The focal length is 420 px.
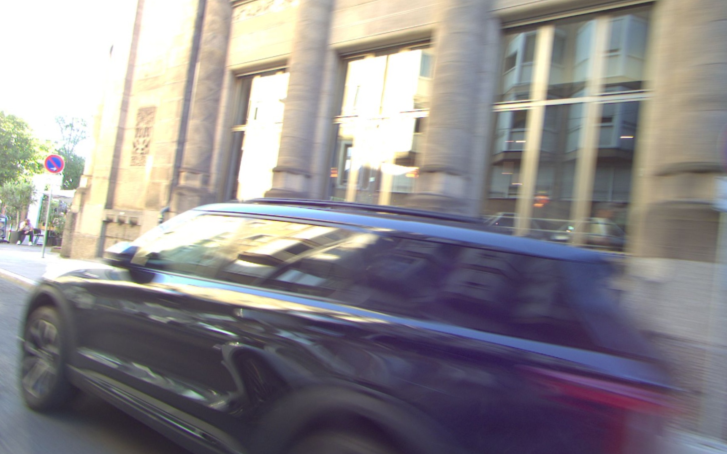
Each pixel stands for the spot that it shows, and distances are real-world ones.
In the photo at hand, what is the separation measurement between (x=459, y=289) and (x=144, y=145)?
11840 millimetres

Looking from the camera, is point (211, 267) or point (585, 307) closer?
point (585, 307)

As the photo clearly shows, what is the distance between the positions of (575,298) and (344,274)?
101cm

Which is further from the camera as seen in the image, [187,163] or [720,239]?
[187,163]

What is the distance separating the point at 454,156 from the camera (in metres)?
6.51

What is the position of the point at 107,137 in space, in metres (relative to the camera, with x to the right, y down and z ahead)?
(-7.42, -2.48, 12.45)

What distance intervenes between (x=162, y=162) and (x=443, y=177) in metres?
7.56

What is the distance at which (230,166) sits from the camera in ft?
35.5

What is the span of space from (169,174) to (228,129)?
1.77 meters

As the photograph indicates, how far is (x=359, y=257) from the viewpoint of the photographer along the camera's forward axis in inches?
78.6

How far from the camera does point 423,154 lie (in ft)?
22.6

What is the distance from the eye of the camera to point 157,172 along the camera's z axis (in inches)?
422

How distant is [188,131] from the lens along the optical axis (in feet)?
34.4

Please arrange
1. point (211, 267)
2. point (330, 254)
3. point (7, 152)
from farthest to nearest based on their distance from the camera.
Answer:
point (7, 152) > point (211, 267) > point (330, 254)

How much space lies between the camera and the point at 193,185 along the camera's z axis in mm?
10294

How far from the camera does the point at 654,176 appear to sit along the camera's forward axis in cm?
532

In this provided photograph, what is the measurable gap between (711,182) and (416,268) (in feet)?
15.3

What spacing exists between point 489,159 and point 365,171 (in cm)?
1645

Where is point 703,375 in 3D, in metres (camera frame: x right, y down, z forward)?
(3.73, 1.56, 4.38)

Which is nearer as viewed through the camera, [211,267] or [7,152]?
[211,267]

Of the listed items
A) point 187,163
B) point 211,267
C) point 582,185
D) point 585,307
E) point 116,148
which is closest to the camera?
point 585,307

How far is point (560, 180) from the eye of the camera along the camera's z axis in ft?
20.5

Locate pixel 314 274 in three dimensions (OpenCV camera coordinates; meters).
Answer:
(-0.24, 0.23, 2.08)
